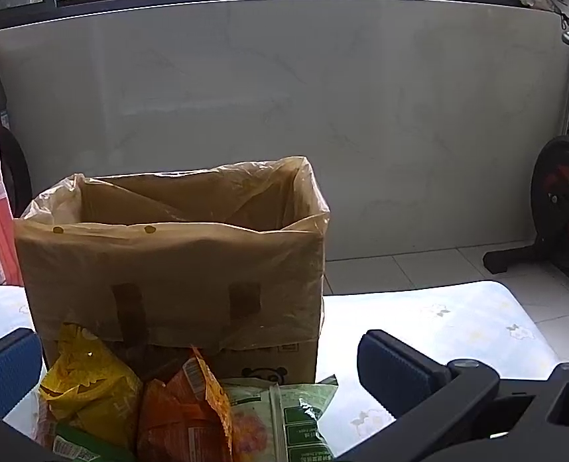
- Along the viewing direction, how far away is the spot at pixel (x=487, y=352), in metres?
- 0.60 metres
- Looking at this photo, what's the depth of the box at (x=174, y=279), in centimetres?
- 44 centimetres
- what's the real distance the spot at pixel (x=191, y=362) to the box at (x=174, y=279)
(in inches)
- 3 inches
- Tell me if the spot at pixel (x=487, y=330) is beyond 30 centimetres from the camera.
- yes
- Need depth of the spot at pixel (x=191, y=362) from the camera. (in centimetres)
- 40 centimetres
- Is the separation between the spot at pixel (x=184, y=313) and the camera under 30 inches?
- yes
